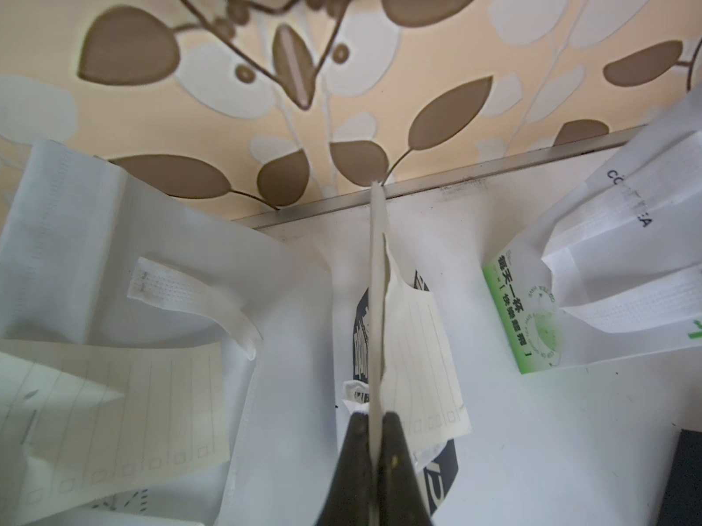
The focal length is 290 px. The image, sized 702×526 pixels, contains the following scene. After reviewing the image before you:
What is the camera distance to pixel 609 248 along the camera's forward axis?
0.192 meters

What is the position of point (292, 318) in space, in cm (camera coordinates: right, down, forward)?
(-5.2, 4.8, 27.7)

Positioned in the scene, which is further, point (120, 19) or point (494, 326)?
point (494, 326)

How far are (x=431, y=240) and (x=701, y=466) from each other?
32.1 centimetres

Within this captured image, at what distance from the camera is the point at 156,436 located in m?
0.158

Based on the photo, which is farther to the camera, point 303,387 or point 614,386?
point 614,386

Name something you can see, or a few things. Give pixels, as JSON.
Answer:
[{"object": "cream receipt", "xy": [420, 364]}]

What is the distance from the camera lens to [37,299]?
0.146 m

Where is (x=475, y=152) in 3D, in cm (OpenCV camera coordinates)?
(18.4, -15.1, 41.5)

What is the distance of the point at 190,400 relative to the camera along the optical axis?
6.90 inches

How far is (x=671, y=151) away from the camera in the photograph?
15.1 centimetres

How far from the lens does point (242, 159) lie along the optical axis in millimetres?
356

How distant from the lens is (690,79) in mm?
366

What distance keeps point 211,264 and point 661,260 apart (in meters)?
0.299

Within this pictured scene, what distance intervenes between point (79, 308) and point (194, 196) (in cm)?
26.5

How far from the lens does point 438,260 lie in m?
0.371

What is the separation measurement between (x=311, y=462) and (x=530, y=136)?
0.469 metres

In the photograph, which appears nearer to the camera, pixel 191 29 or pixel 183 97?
pixel 191 29
